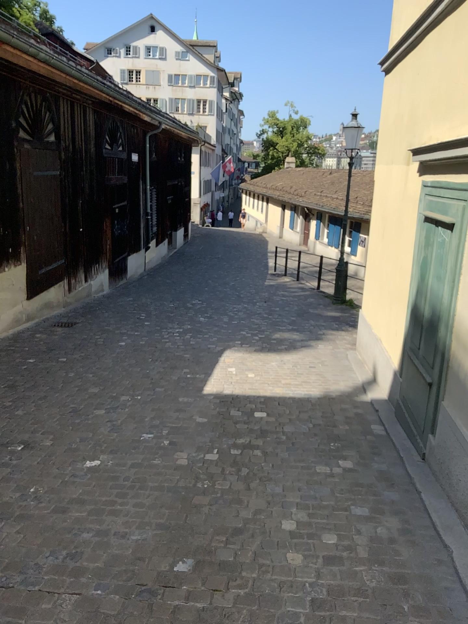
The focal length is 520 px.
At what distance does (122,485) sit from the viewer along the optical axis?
3213 mm

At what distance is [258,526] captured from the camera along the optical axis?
2.76m

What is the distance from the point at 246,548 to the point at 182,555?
1.02ft

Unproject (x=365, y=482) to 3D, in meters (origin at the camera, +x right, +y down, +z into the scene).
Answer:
(0.82, 1.08, 3.27)

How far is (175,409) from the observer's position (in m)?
4.63

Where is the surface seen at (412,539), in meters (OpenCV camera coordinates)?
(0.91, 1.17, 2.67)

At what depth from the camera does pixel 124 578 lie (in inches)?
91.9

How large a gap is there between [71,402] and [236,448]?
1774mm

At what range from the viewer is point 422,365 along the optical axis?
3729 mm

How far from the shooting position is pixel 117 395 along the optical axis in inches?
195

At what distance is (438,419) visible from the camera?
3240 mm

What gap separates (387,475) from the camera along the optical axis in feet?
11.1

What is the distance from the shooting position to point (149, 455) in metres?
3.65

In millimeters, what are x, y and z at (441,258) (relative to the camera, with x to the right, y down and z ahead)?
(1378, -346, 3484)

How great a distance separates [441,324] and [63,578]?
8.43ft

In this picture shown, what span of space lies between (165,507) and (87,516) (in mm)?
425

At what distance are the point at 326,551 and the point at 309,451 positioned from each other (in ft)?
4.06
